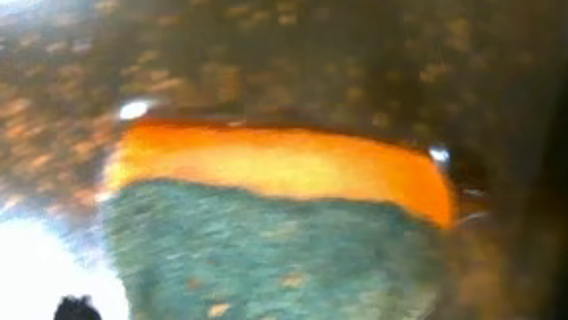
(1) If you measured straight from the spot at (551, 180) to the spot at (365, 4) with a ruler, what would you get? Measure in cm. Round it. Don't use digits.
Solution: five centimetres
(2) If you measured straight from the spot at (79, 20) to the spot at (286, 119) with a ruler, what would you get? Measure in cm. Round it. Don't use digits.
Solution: four centimetres
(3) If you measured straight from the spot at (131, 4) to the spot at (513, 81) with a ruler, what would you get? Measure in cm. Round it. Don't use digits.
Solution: seven centimetres
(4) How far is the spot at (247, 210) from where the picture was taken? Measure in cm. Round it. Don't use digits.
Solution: ten centimetres
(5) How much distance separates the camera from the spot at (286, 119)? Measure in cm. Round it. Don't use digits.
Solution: twelve centimetres
